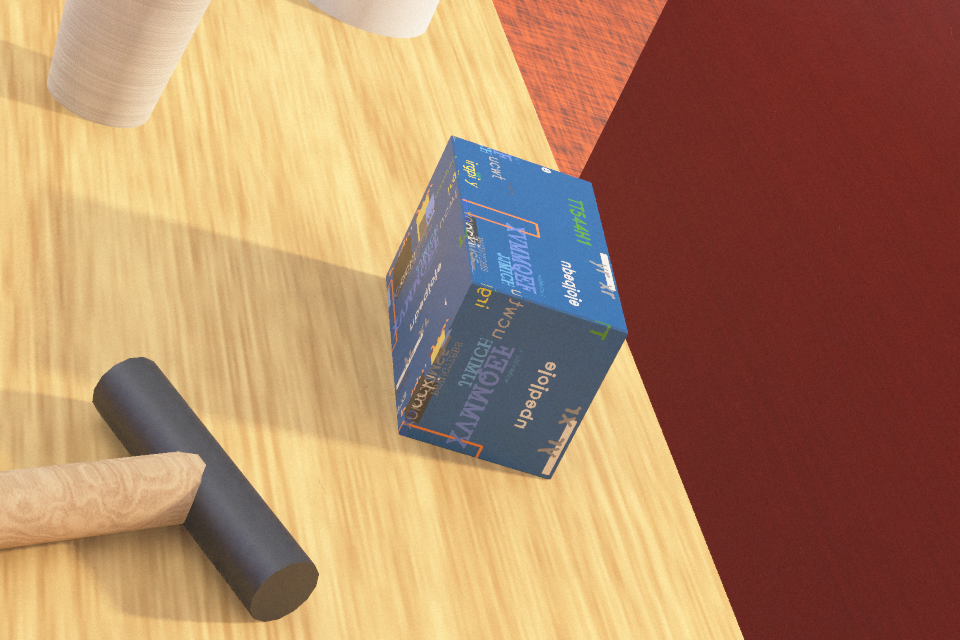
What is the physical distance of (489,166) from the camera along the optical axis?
0.942m

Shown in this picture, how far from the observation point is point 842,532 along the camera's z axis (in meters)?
1.502

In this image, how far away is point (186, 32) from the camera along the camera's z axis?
98.5cm

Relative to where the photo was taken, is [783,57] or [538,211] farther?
[783,57]

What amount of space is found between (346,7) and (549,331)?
379 mm

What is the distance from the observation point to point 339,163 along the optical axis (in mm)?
1061

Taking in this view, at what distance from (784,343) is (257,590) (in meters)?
0.939

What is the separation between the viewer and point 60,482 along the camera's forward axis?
0.736 metres

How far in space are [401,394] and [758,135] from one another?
90.1cm

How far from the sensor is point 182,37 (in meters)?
0.985

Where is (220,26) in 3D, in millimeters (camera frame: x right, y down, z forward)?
(-129, -146, 1132)

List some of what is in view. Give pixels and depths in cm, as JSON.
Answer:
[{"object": "hammer", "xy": [162, 494], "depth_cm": 76.0}]

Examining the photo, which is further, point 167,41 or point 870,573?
point 870,573

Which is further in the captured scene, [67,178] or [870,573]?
[870,573]

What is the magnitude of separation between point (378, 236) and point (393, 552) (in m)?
0.229

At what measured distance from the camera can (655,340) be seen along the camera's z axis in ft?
6.011

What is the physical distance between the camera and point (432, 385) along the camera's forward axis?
2.877ft

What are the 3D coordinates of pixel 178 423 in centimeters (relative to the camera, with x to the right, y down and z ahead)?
(-10.5, 3.6, 78.8)
